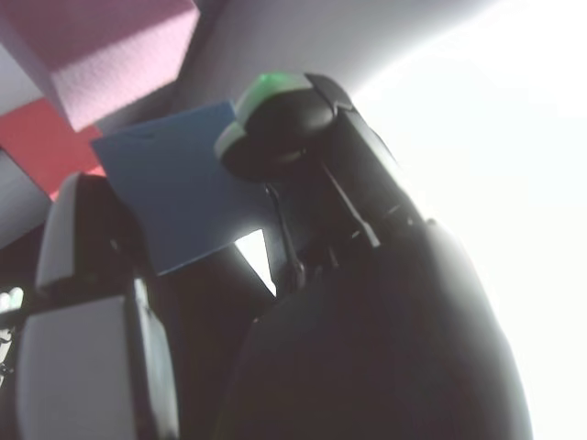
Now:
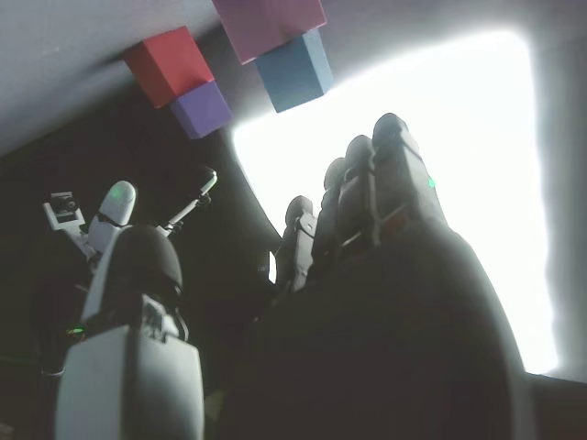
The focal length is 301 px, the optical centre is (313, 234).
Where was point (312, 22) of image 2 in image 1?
[153, 21]
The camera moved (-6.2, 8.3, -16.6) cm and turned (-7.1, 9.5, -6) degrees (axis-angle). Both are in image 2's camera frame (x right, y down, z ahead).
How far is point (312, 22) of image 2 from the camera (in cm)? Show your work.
Same point in image 1: (153, 21)
Lens distortion: small
With the camera's turn undone = (153, 21) rotated by (7.1, -9.5, 6) degrees = (90, -94)
Parallax in x = 90 - 312 = -222 px
Pixels from centre = 90 - 313 = -223 px
Depth = (focal length * move right - pixels from centre * move ahead) / parallax = (301 * (-6.2) - (-223) * (-16.6)) / (-222) = (-1866.2 - 3701.8) / (-222) = -5568 / (-222) = 25.1 cm
